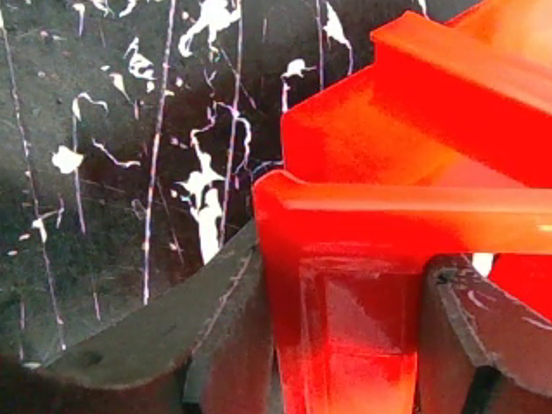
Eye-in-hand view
What depth would a depth sensor at the camera report for the spot at (410, 397)? (Unit: centimetres)
Answer: 14.5
Tell me the distance from the viewpoint to the spot at (141, 272). (Unit: centimetres)
Answer: 18.1
How far is the spot at (466, 326) from where the picture was taken? (Unit: centimetres)
Answer: 8.9
How far does the spot at (256, 9) sit from the spot at (291, 144)? (Unit: centimetres)
Answer: 7.3
The spot at (291, 144) or the spot at (307, 241): which one is nearer the camera?
Answer: spot at (307, 241)
Tell me how far it is between the spot at (474, 73) and the spot at (410, 397). (Unit: centimetres)
Answer: 7.0
camera to the spot at (474, 73) distance pls
(Unit: centimetres)
Answer: 12.9
